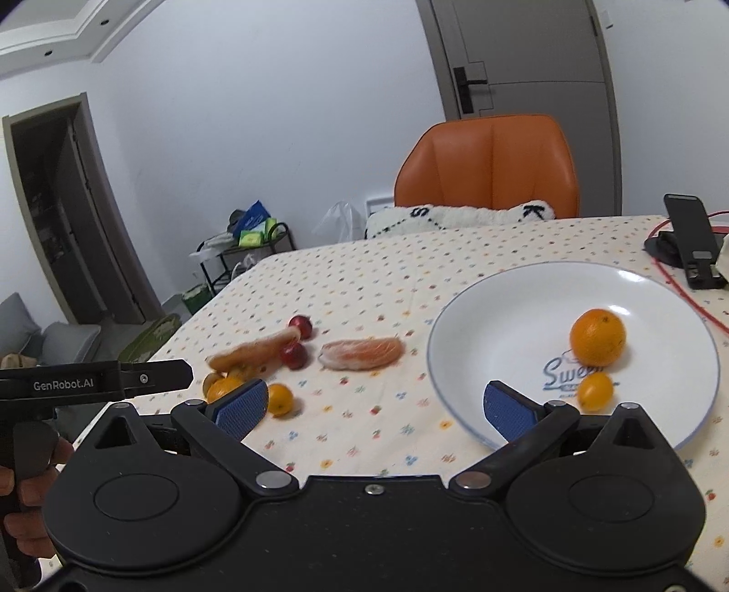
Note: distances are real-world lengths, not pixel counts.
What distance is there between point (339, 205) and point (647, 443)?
1649mm

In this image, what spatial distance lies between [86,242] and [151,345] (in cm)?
126.0

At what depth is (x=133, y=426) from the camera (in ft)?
0.213

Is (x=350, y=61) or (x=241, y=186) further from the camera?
(x=241, y=186)

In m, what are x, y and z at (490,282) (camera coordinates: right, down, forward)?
(0.096, -0.016, 0.272)

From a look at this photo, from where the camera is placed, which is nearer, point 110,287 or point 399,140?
point 399,140

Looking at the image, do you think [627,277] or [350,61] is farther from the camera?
[350,61]

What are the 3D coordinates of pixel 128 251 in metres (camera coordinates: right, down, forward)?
(-1.911, -0.393, 2.116)

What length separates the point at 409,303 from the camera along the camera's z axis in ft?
1.145

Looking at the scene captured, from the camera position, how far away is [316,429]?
22.7 cm

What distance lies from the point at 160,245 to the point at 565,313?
282.9 cm

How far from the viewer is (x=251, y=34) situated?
136.2 cm

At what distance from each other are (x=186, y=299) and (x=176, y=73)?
151.8 cm

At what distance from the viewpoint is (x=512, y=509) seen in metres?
0.046

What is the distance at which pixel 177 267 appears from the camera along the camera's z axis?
2391mm

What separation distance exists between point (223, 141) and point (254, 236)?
2.138 ft

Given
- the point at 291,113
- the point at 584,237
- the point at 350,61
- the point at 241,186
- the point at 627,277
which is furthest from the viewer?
the point at 241,186

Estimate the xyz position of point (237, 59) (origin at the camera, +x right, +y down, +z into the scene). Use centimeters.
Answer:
(-78.1, -137.9, 145.5)

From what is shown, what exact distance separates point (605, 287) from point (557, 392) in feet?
0.366

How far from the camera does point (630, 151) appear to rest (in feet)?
3.707

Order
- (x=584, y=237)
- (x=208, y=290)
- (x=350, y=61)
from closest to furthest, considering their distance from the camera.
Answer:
(x=584, y=237), (x=350, y=61), (x=208, y=290)

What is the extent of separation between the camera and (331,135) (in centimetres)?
161.7

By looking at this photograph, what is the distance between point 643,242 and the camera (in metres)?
0.334
